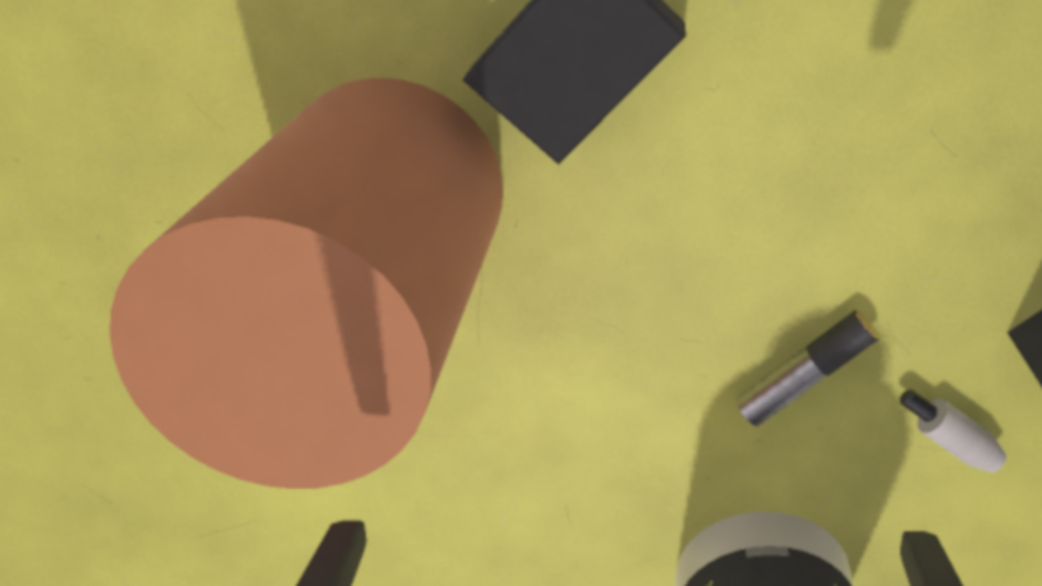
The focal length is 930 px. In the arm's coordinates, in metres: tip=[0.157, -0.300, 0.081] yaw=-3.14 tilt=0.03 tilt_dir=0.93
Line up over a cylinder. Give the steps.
Cylinder: pixel (313, 290)
Where the gripper would land: (643, 259)
Error right in the picture ~ -0.058 m
Error up in the picture ~ 0.036 m (as if seen from straight overhead; perspective puts the point's pixel below the landing spot)
Picture right, in the arm's axes = (cos(yaw), sin(yaw)) = (cos(-3.14), sin(-3.14)) = (-1.000, -0.002)
Picture up, in the arm's axes = (-sin(yaw), cos(yaw)) = (0.002, -1.000)
Move = error right * picture right + error up * picture up = -0.058 * (-1.000, -0.002) + 0.036 * (0.002, -1.000) = (0.058, -0.036) m
Goal = tip + move = (0.157, -0.300) + (0.058, -0.036) = (0.215, -0.336) m
Length of the move = sqrt(0.058**2 + (-0.036)**2) = 0.068 m
Lined up to begin with (within 0.02 m)? 0.068 >= 0.02, so no
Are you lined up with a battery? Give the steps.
Battery: pixel (807, 369)
Where the gripper would land: (643, 259)
Error right in the picture ~ 0.046 m
Error up in the picture ~ -0.028 m
Picture right, in the arm's axes = (cos(yaw), sin(yaw)) = (cos(-3.14), sin(-3.14)) = (-1.000, -0.002)
Picture up, in the arm's axes = (-sin(yaw), cos(yaw)) = (0.002, -1.000)
Move = error right * picture right + error up * picture up = 0.046 * (-1.000, -0.002) + (-0.028) * (0.002, -1.000) = (-0.046, 0.028) m
Goal = tip + move = (0.157, -0.300) + (-0.046, 0.028) = (0.111, -0.272) m
Length of the move = sqrt((-0.046)**2 + 0.028**2) = 0.054 m
Lined up (within 0.02 m)? 0.054 >= 0.02, so no
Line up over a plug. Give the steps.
Plug: pixel (955, 431)
Where the gripper would land: (643, 259)
Error right in the picture ~ 0.090 m
Error up in the picture ~ -0.047 m
Picture right, in the arm's axes = (cos(yaw), sin(yaw)) = (cos(-3.14), sin(-3.14)) = (-1.000, -0.002)
Picture up, in the arm's axes = (-sin(yaw), cos(yaw)) = (0.002, -1.000)
Move = error right * picture right + error up * picture up = 0.090 * (-1.000, -0.002) + (-0.047) * (0.002, -1.000) = (-0.090, 0.047) m
Goal = tip + move = (0.157, -0.300) + (-0.090, 0.047) = (0.067, -0.253) m
Length of the move = sqrt((-0.090)**2 + 0.047**2) = 0.102 m
Lined up to begin with (within 0.02 m)? 0.102 >= 0.02, so no
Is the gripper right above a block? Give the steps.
Block: pixel (576, 49)
Where the gripper would land: (643, 259)
Error right in the picture ~ -0.017 m
Error up in the picture ~ 0.063 m
Picture right, in the arm's axes = (cos(yaw), sin(yaw)) = (cos(-3.14), sin(-3.14)) = (-1.000, -0.002)
Picture up, in the arm's axes = (-sin(yaw), cos(yaw)) = (0.002, -1.000)
Move = error right * picture right + error up * picture up = -0.017 * (-1.000, -0.002) + 0.063 * (0.002, -1.000) = (0.017, -0.063) m
Goal = tip + move = (0.157, -0.300) + (0.017, -0.063) = (0.174, -0.363) m
Length of the move = sqrt(0.017**2 + (-0.063)**2) = 0.065 m
Lined up (within 0.02 m)? 0.065 >= 0.02, so no
